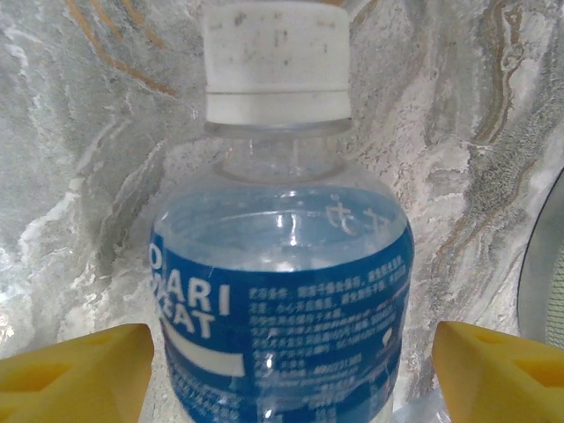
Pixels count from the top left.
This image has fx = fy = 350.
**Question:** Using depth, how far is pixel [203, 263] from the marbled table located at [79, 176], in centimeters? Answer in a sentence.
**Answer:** The marbled table located at [79, 176] lies at a distance from pixel [203, 263] of about 5cm.

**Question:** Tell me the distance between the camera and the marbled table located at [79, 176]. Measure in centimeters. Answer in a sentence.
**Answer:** The scene depth at the marbled table located at [79, 176] is 10cm.

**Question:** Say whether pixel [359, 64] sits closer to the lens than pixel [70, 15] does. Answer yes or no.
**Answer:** No

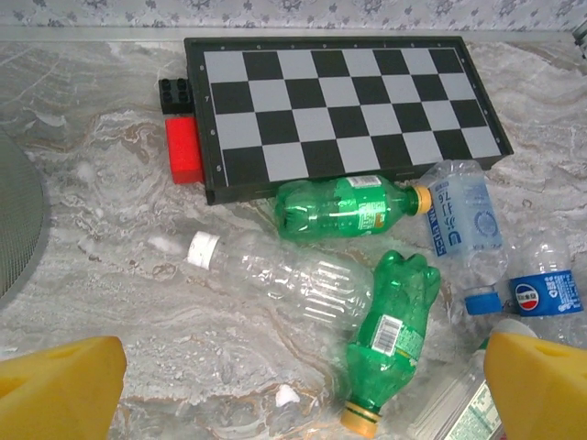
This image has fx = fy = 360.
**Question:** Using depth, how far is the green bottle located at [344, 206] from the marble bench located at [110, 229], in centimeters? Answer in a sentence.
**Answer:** The marble bench located at [110, 229] lies at a distance from the green bottle located at [344, 206] of about 22cm.

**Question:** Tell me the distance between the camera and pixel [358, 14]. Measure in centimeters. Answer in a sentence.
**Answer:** The scene depth at pixel [358, 14] is 50cm.

